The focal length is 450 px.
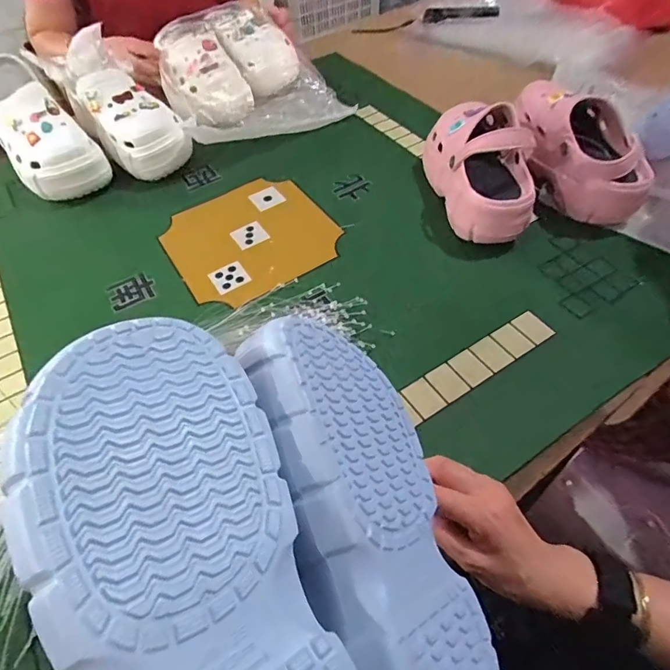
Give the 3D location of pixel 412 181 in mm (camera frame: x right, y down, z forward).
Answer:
(115, -229, 667)

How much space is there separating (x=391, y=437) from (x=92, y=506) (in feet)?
0.563

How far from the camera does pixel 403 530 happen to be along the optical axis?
0.832 ft

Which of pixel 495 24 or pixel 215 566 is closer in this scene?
pixel 215 566

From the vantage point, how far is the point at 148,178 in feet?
2.259

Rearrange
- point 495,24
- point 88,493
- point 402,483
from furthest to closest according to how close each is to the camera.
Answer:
point 495,24 → point 402,483 → point 88,493

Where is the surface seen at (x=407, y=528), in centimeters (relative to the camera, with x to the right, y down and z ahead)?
(4.2, 11.1, 25.7)

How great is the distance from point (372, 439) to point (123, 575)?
0.147 metres

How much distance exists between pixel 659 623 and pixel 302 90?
83.3 cm

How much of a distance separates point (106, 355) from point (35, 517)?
2.99 inches

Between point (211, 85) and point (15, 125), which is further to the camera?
point (211, 85)

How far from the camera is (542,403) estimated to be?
0.776m

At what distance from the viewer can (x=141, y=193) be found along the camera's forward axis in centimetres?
66.9

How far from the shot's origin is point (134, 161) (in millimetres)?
667

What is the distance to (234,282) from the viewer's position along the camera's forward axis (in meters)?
0.568

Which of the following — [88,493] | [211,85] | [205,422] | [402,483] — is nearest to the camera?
[88,493]

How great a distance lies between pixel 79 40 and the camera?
670mm

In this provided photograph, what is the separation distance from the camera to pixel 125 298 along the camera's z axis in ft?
1.850

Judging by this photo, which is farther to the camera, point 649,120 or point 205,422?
point 649,120

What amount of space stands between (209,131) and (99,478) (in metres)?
0.636

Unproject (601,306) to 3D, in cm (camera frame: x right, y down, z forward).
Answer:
(32.3, -3.5, 54.3)

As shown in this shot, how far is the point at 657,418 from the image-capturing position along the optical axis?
2.207 feet

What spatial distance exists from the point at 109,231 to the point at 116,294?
0.118 metres
